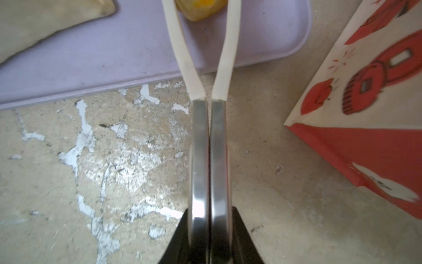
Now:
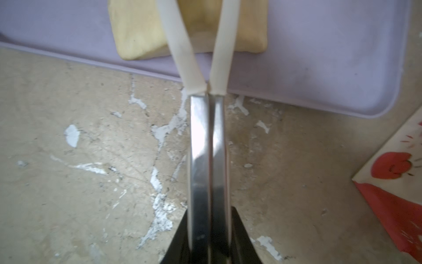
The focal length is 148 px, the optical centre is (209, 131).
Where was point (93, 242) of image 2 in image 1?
out of view
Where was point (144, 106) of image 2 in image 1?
[42, 137]
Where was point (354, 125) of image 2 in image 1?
[282, 69]
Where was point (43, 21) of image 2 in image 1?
out of view
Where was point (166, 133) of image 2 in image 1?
[78, 155]
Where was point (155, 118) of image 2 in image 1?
[59, 145]
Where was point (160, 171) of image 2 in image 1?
[86, 195]
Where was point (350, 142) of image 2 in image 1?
[283, 89]
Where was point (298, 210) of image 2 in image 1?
[250, 178]
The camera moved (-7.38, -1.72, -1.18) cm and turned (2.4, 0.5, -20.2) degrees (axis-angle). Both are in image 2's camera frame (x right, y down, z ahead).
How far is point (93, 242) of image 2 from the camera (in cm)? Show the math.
Same point in image 1: out of view, so can't triangulate
Depth by eye ≈ 13.0 cm
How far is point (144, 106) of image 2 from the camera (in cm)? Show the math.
Same point in image 1: (42, 137)
Lens distortion: small
Corrected for the turn = (42, 137) rotated by (-2.4, -0.5, 20.2) degrees = (47, 85)
Disparity in x = 47 − 144 = -97 px
Pixels from centre = 47 − 209 = -162 px
Depth = (focal length × move right − pixels from centre × move ahead) / disparity = (148 × (-7.38) − (-162) × (-1.18)) / (-97) = (-1092.24 − 191.16) / (-97) = -1283.4 / (-97) = 13.2 cm
